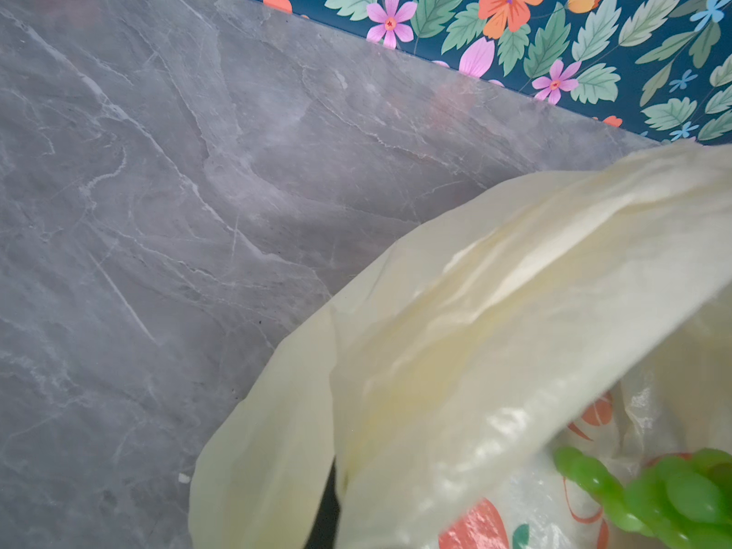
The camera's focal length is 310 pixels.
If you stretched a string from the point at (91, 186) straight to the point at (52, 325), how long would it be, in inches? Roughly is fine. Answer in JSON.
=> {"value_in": 3}
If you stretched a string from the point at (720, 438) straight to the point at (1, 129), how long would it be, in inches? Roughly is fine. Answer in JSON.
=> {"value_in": 19}
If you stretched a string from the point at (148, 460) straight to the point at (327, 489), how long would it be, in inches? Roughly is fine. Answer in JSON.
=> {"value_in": 5}
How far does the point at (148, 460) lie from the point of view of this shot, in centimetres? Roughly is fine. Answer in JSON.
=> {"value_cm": 15}
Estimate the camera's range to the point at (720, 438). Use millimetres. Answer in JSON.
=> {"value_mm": 192}
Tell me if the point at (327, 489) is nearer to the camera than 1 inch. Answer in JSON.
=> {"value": false}
